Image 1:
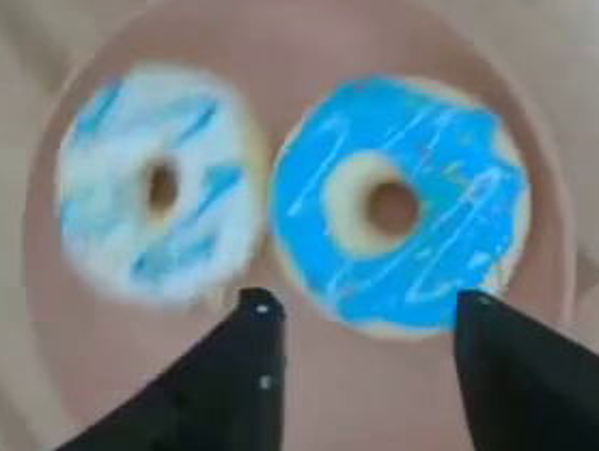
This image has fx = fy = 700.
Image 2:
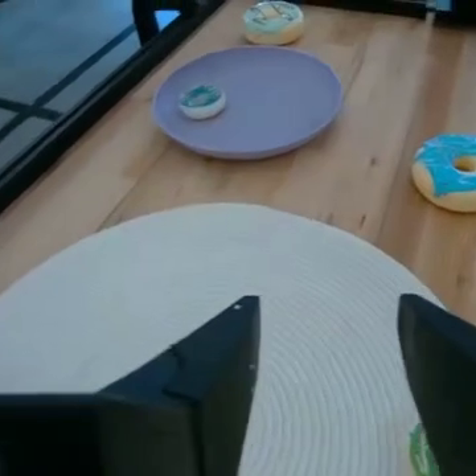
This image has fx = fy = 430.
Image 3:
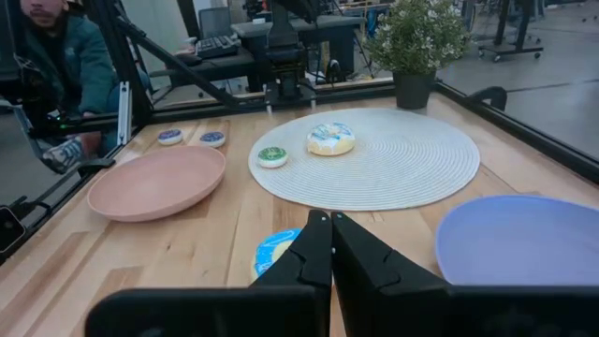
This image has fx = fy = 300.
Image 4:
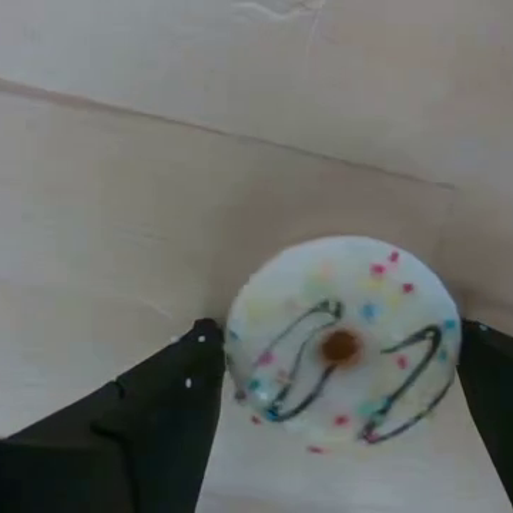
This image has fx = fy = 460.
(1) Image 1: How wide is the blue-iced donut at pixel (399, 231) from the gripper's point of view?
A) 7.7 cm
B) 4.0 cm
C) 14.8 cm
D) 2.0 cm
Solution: A
